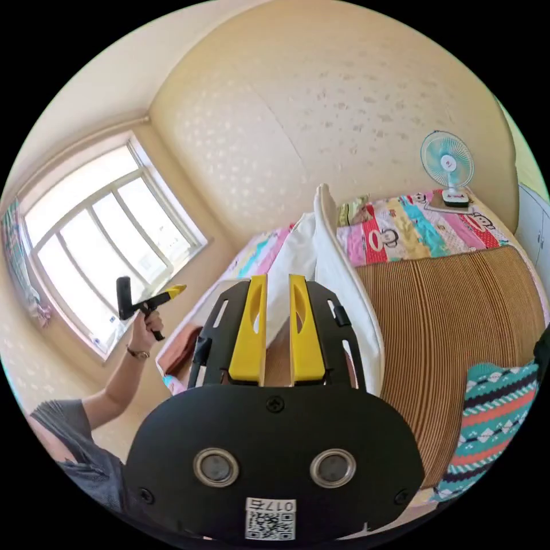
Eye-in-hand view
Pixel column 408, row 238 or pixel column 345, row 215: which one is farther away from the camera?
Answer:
Pixel column 345, row 215
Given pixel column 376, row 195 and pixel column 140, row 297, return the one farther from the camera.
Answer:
Pixel column 140, row 297
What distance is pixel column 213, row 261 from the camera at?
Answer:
2.55 m
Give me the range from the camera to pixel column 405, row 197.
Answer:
1.10 m
